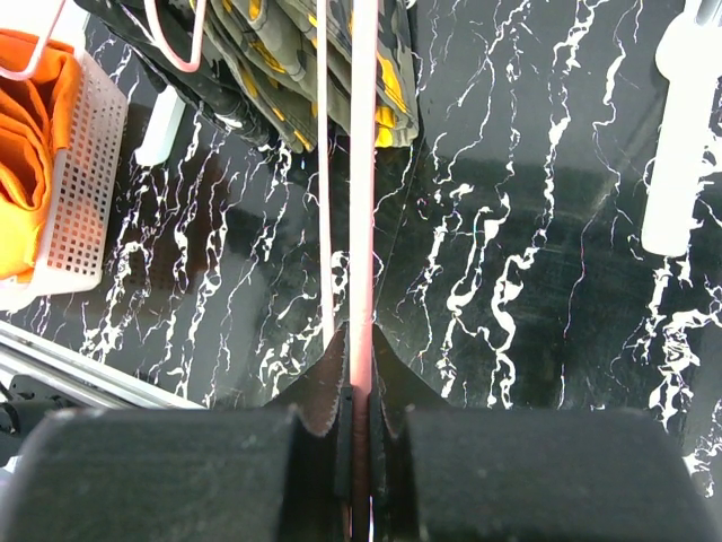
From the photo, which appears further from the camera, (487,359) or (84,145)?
(84,145)

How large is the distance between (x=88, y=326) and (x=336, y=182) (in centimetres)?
38.1

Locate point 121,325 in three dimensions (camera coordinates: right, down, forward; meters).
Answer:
(-0.308, 0.063, 0.553)

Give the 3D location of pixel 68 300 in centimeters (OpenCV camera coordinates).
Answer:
(-40.3, 3.4, 59.3)

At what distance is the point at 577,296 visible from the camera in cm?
38.0

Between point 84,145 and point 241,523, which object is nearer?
point 241,523

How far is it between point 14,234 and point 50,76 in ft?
0.60

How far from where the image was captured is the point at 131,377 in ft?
1.75

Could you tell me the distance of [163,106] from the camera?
56.8 cm

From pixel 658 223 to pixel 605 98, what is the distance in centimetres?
13.0

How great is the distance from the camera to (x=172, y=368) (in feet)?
1.69

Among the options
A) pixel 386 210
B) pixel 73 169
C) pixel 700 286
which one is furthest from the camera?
pixel 73 169

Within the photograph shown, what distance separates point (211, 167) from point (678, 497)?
1.903 feet

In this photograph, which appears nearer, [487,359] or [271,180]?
[487,359]

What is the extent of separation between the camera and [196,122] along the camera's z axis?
1.870 ft

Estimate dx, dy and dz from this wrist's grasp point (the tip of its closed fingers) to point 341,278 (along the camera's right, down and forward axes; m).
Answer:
(-0.023, -0.017, 0.310)

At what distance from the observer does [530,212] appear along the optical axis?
40.6 cm

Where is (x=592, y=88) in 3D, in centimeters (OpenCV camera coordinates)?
(21.1, -17.4, 40.7)

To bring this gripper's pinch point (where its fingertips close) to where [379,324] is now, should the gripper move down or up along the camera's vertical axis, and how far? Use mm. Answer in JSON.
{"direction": "down", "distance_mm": 29}

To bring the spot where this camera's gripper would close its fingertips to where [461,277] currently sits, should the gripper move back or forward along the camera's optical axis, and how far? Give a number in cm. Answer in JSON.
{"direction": "forward", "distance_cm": 26.8}

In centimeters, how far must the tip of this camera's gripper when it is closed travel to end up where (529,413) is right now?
11.7

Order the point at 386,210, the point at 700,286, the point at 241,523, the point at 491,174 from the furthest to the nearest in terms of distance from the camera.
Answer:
the point at 386,210 > the point at 491,174 > the point at 700,286 > the point at 241,523

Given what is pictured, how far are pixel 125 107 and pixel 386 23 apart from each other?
39.3 centimetres

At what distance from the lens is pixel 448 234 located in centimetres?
43.0

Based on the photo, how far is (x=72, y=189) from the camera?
50.0 centimetres

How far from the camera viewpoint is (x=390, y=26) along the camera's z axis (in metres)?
0.45

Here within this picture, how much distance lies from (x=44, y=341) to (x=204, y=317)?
0.879ft
